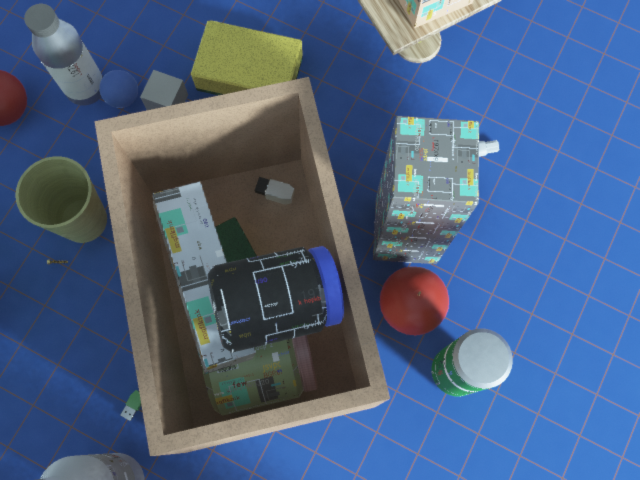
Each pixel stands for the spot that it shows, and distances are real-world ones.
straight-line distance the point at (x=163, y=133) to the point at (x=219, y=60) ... 174 millimetres
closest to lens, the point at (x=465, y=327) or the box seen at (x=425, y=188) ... The box seen at (x=425, y=188)
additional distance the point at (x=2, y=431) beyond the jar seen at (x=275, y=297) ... 161 millimetres
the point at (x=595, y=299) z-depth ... 798 millimetres
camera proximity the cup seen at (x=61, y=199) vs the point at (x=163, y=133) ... The point at (x=163, y=133)
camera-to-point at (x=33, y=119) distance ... 850 millimetres
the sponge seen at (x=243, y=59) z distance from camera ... 829 millimetres
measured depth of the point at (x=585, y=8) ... 893 millimetres
